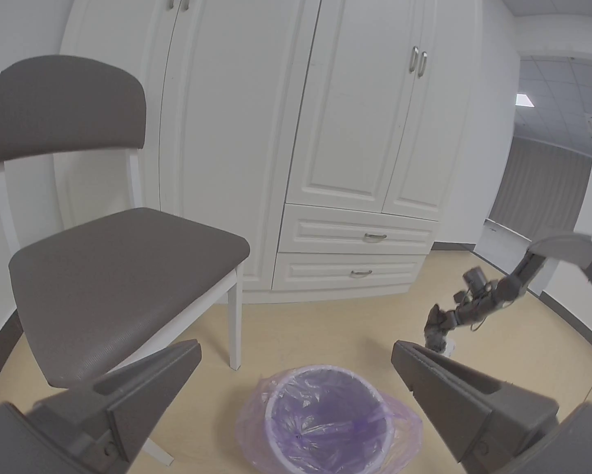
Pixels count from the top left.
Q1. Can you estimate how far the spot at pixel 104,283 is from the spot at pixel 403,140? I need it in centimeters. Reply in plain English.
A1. The spot at pixel 403,140 and the spot at pixel 104,283 are 92.1cm apart.

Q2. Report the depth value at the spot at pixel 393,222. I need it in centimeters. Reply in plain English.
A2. The depth of the spot at pixel 393,222 is 85.1cm.

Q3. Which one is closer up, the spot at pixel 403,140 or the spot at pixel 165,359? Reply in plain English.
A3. In this photo, of the spot at pixel 403,140 and the spot at pixel 165,359, the one closer to the camera is the spot at pixel 165,359.

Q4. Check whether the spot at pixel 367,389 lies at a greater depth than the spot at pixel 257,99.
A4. nope

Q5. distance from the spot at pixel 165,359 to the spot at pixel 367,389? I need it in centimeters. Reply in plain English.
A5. From the spot at pixel 165,359 to the spot at pixel 367,389 it is 43.4cm.

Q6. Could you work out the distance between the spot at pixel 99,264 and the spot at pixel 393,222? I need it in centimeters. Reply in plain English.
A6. The spot at pixel 99,264 and the spot at pixel 393,222 are 93.9cm apart.

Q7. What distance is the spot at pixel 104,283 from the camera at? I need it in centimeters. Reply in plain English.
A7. The picture puts the spot at pixel 104,283 at a depth of 22.2cm.

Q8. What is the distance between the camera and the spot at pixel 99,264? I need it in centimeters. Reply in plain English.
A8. The spot at pixel 99,264 appears at a camera distance of 25.0cm.

